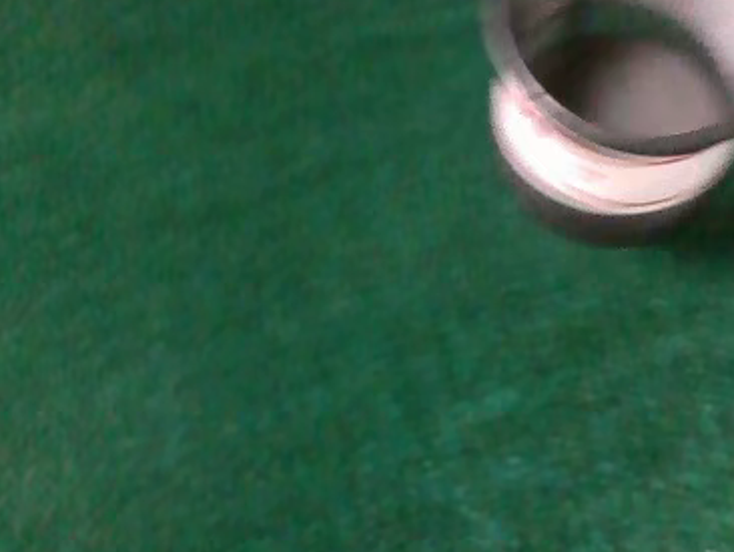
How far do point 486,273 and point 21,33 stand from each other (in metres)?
0.199

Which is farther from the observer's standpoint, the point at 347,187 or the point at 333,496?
the point at 347,187

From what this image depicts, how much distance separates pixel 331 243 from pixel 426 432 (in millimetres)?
75

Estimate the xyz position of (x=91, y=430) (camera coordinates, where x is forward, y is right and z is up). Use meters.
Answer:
(0.418, -0.094, -0.053)

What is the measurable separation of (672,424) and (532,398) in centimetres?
4.7

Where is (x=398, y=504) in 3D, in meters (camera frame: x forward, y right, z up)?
(0.404, 0.010, -0.076)

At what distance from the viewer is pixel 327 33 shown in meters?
0.455

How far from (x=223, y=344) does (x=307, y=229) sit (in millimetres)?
50

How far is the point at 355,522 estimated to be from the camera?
0.403m

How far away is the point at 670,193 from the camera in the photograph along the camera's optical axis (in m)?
0.382

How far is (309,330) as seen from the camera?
42.3 cm

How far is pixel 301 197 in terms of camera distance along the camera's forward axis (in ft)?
1.434

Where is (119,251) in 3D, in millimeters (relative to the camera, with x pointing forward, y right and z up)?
(436, -88, 9)

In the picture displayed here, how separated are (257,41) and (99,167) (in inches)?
2.96

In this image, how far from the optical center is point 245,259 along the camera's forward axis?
1.417 feet

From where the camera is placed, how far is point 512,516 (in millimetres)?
400

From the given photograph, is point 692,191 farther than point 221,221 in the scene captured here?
No

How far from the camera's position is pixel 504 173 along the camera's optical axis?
43.3 centimetres

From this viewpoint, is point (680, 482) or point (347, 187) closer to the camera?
point (680, 482)

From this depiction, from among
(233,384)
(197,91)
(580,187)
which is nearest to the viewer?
(580,187)

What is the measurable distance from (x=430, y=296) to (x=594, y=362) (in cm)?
6.1

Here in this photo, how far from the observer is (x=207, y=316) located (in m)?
0.427

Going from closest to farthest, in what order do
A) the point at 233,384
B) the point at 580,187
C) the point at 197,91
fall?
the point at 580,187 → the point at 233,384 → the point at 197,91
